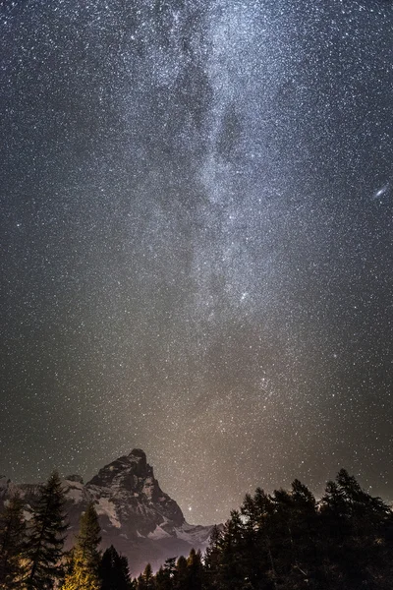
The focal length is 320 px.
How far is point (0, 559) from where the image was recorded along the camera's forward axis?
66.1 ft

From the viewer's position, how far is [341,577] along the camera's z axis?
25.0m

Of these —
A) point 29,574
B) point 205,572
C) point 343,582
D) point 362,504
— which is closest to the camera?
point 29,574

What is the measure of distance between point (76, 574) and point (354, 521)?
2389cm

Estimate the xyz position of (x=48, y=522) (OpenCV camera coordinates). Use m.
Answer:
(-9.99, 15.36, 21.39)

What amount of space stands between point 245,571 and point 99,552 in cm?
1593

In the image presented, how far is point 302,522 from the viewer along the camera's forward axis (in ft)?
95.7

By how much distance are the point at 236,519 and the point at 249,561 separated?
5.69 metres

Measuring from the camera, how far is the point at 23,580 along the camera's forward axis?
766 inches

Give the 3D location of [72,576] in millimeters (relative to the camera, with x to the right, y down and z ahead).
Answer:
(-9669, 21898, 24641)

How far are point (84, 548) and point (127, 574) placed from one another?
1667cm

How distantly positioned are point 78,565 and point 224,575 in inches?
511

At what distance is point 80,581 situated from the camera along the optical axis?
24312 millimetres

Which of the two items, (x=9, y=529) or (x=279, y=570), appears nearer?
(x=9, y=529)

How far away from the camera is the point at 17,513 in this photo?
71.3 ft

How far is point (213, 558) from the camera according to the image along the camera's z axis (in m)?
35.3

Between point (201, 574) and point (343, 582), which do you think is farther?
point (201, 574)

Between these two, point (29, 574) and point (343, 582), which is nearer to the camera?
point (29, 574)

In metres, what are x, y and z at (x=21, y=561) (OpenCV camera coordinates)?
(-11.33, 17.24, 20.47)

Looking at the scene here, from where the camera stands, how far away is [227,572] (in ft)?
94.7

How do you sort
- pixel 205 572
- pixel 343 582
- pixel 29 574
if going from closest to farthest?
1. pixel 29 574
2. pixel 343 582
3. pixel 205 572

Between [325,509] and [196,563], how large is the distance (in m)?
22.3

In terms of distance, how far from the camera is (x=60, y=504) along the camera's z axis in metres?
22.8
